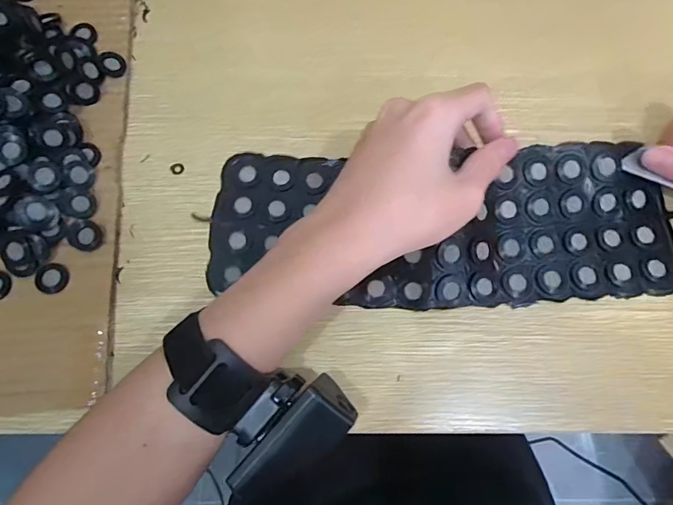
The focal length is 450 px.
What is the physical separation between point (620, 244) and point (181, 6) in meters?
0.351

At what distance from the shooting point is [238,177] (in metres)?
0.292

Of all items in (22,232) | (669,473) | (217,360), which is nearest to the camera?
(217,360)

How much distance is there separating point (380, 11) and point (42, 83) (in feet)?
0.816

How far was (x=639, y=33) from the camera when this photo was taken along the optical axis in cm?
38.1

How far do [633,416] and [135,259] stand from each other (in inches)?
12.21

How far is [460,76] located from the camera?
0.334m

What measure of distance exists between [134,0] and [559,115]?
12.89 inches

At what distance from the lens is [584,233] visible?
301 millimetres

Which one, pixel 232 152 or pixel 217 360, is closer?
pixel 217 360

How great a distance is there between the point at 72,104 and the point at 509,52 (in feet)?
1.051

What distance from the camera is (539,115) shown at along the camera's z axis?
335 mm

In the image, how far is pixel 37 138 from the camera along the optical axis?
263 millimetres

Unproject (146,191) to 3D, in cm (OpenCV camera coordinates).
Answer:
(-12.7, -4.1, 28.6)

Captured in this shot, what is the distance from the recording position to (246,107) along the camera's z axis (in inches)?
12.37

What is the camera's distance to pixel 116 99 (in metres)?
0.299

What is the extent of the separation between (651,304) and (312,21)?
30.5 cm

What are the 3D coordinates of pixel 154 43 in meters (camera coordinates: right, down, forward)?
(-0.136, -0.156, 0.321)

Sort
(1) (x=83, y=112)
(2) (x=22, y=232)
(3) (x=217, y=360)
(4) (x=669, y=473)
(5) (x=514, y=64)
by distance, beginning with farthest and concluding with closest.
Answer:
(4) (x=669, y=473) > (5) (x=514, y=64) > (1) (x=83, y=112) > (2) (x=22, y=232) > (3) (x=217, y=360)

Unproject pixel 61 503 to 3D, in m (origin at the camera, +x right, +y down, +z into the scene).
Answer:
(-0.116, 0.106, 0.178)

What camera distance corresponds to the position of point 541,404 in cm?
27.2

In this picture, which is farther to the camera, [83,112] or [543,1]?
[543,1]

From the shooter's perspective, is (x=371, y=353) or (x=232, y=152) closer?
(x=371, y=353)
